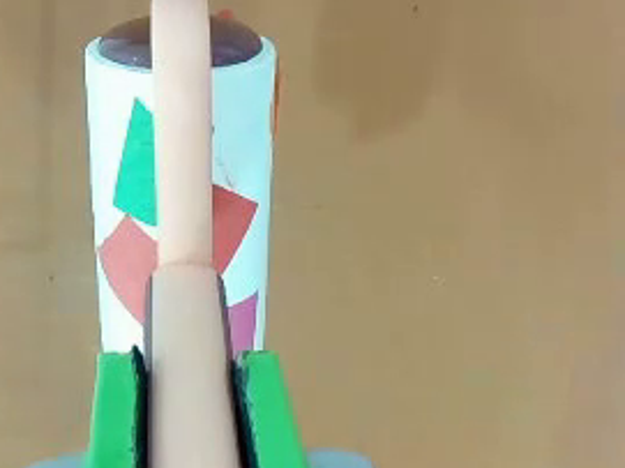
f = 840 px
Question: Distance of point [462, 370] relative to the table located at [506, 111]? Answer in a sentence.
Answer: As the crow flies, the table located at [506, 111] to point [462, 370] is 13.2 cm.

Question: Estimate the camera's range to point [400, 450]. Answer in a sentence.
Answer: The distance from the camera to point [400, 450] comes out to 43.3 cm.

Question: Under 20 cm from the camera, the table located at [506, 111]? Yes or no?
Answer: No.

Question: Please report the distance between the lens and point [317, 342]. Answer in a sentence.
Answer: The camera depth at point [317, 342] is 42.1 cm.

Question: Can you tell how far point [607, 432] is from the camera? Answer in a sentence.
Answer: The camera sees point [607, 432] at a depth of 42.6 cm.

